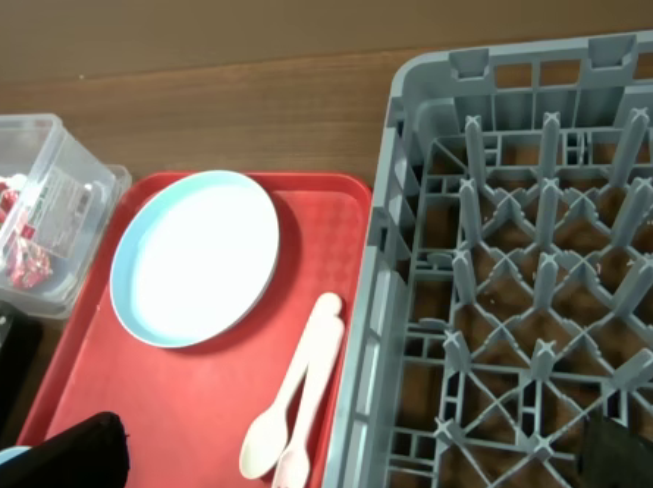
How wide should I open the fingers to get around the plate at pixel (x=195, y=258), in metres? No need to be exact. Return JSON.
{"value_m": 0.18}
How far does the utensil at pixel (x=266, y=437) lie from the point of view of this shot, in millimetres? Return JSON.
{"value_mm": 366}
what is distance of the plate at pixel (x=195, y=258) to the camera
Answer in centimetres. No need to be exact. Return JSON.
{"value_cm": 47}
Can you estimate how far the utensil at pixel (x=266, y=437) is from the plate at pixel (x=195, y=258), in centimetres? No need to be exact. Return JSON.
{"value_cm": 19}
